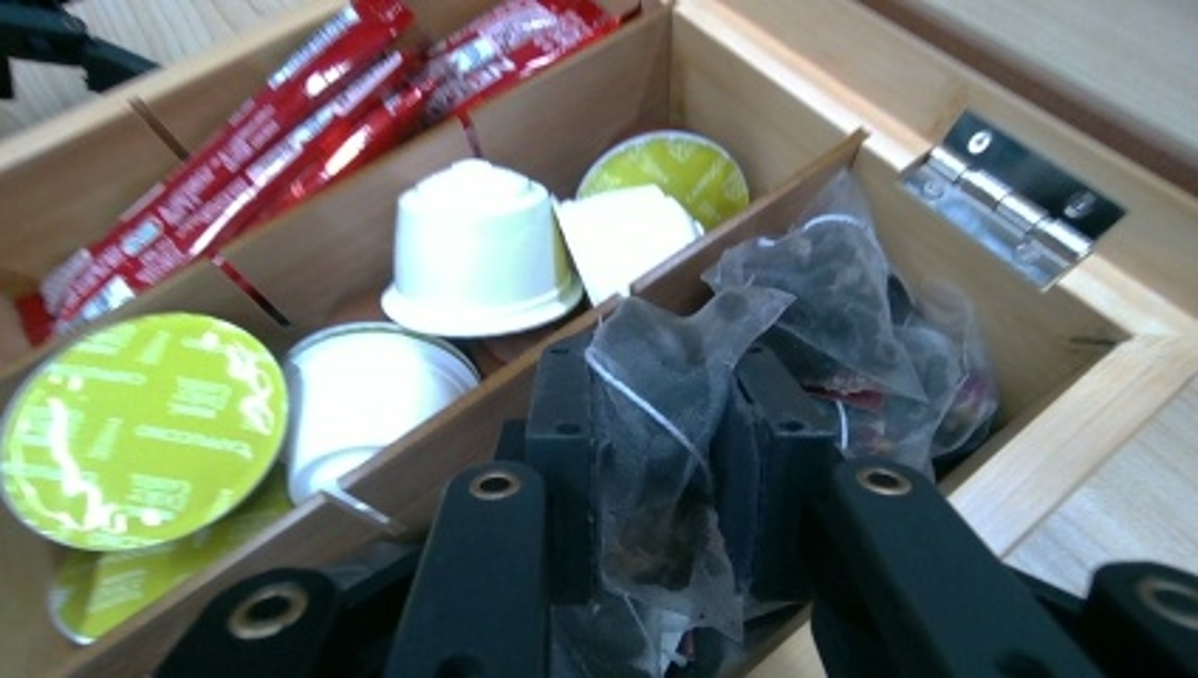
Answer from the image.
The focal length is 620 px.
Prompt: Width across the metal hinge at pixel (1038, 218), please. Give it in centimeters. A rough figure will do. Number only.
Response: 2

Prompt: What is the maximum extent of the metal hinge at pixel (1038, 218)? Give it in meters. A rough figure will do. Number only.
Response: 0.04

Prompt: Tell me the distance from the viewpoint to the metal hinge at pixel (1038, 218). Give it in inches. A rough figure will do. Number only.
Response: 5

